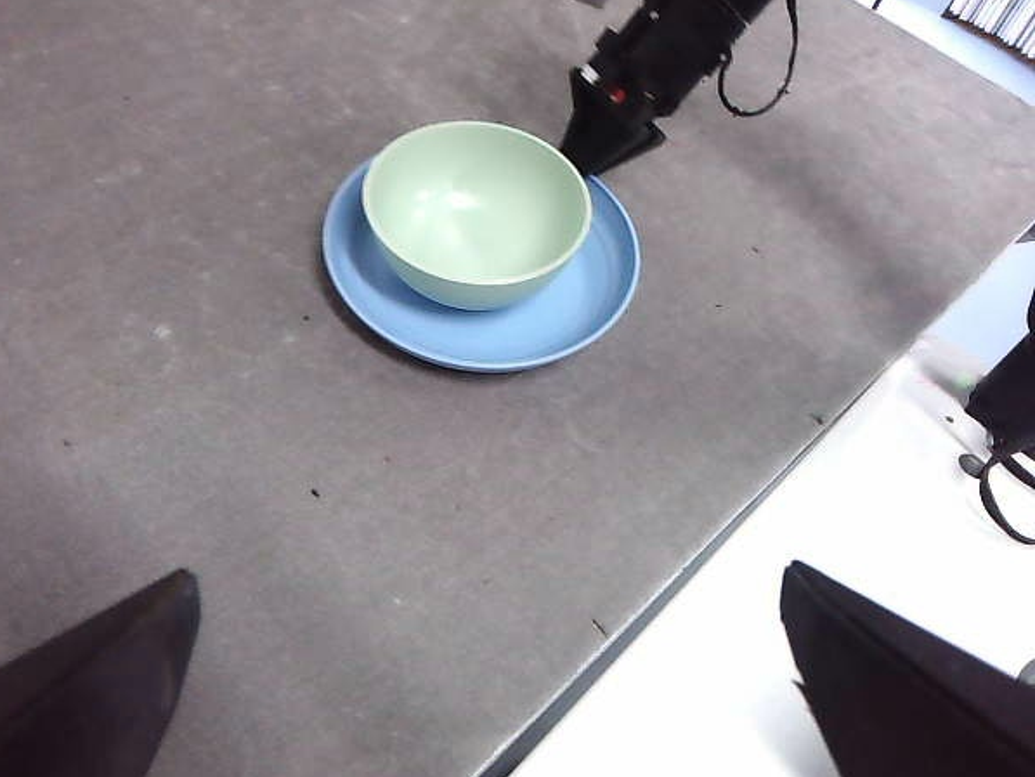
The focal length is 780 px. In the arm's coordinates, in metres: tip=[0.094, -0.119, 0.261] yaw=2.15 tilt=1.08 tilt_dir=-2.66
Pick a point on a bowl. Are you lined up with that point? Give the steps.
Bowl: at (479, 215)
Going straight down, the gripper lands: below the image
Offset right in the image: about 0.027 m
Offset up in the image: about 0.388 m
Image right, in the arm's axes = (cos(yaw), sin(yaw)) = (cos(2.15), sin(2.15)) = (-0.547, 0.837)
Image up, in the arm's axes = (-sin(yaw), cos(yaw)) = (-0.837, -0.547)
Move = offset right * image right + offset up * image up = 0.027 * (-0.547, 0.837) + 0.388 * (-0.837, -0.547) = (-0.340, -0.190) m
Goal = tip + move = (0.094, -0.119) + (-0.340, -0.190) = (-0.246, -0.309) m
Length of the move = sqrt((-0.340)^2 + (-0.190)^2) = 0.389 m
Lined up (within 0.02 m)? 0.389 >= 0.02, so no
